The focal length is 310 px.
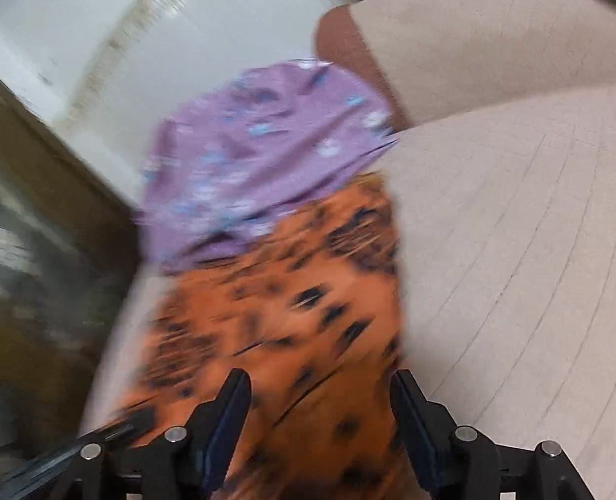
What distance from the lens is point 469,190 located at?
0.26 metres

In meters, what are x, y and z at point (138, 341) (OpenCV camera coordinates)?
(-0.302, 0.151, 0.463)

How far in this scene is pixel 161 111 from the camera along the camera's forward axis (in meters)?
0.80

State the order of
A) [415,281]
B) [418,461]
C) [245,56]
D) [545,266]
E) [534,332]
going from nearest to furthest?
[418,461]
[534,332]
[545,266]
[415,281]
[245,56]

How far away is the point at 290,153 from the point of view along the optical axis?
38.7cm

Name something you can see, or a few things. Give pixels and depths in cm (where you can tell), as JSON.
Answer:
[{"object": "orange garment", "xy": [303, 341]}, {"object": "purple garment", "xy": [263, 157], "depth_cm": 38.9}]

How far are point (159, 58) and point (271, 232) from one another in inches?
28.14

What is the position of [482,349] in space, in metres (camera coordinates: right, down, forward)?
(0.112, 0.061, 0.165)

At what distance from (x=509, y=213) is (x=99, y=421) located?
669 millimetres

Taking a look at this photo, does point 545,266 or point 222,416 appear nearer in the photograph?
point 222,416

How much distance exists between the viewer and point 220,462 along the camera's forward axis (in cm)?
6.9

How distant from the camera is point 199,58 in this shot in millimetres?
667

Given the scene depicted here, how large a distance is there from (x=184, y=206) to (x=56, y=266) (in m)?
0.69

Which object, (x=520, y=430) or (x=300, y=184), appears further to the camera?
(x=300, y=184)

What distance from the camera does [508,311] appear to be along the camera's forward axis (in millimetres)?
170

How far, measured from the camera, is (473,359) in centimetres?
16.4

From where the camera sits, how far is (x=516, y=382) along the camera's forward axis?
137 mm

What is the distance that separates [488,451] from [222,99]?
2.098 feet
